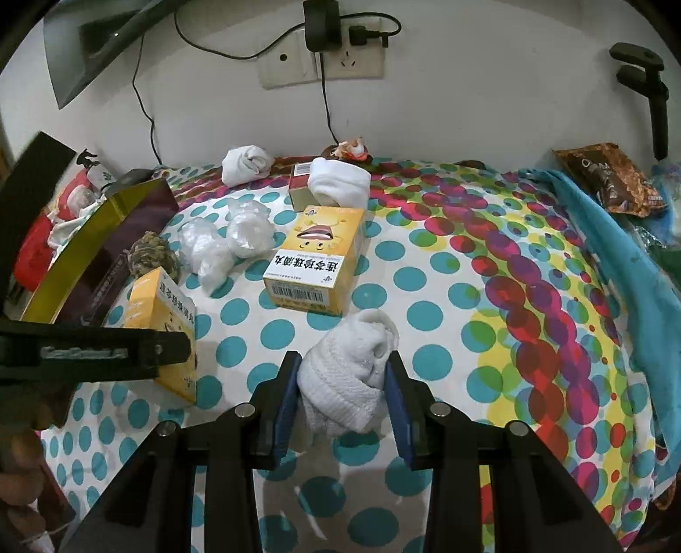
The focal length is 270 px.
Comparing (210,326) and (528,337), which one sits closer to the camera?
(528,337)

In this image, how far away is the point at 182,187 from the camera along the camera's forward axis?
38.4 cm

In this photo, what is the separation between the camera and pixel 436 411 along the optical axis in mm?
70

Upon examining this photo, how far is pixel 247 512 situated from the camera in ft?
0.13

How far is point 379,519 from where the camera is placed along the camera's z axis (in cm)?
9.2

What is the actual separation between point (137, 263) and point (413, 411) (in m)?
0.24

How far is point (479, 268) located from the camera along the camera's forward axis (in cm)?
19.4

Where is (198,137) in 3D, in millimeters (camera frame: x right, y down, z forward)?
(-256, -255, 394)

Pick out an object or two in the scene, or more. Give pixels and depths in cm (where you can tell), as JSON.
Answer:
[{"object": "blue towel", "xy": [615, 264]}, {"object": "rolled white sock", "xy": [347, 374], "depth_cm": 10.3}]

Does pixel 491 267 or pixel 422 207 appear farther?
pixel 422 207

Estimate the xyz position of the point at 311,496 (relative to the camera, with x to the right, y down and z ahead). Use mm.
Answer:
(-15, 112, 104)

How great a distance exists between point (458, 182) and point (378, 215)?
0.391ft

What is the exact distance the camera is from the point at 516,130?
0.26 m

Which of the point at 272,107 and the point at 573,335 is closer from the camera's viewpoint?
the point at 573,335

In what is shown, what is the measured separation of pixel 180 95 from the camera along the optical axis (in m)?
0.33

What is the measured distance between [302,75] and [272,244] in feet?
0.81

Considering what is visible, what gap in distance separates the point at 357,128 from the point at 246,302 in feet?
0.90

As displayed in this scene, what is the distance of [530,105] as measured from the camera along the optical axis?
223 mm
